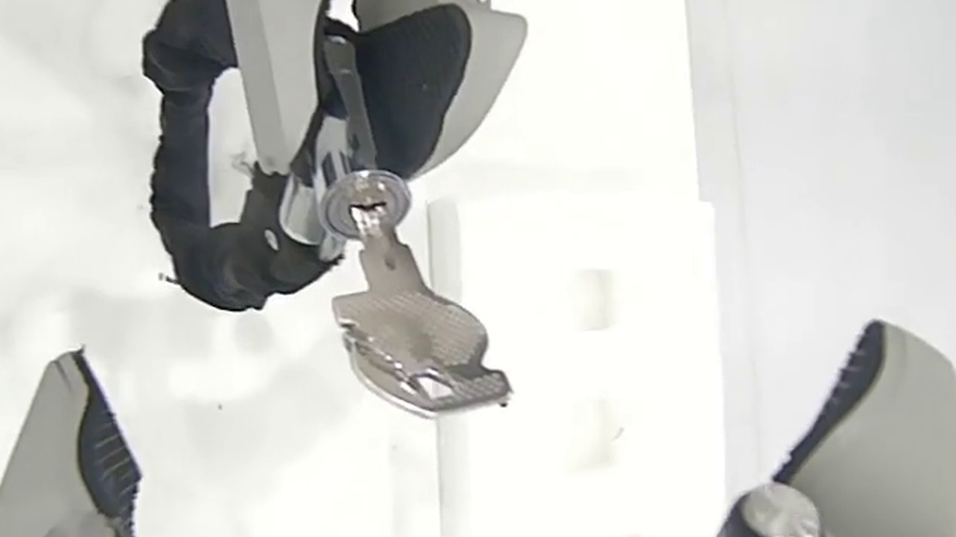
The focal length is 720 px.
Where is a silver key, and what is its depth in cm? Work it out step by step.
Pixel: (419, 351)
Endpoints: (353, 366), (440, 297)
Apparent size = √((440 − 353)² + (366 − 297)²) = 111 px
True size ≈ 2.0 cm
Distance = focal length × true size ÷ apparent size = 720 × 2.0 ÷ 111 = 13.0 cm
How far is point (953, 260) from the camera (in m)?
1.623
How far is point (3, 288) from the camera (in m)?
0.376
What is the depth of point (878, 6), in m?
1.522
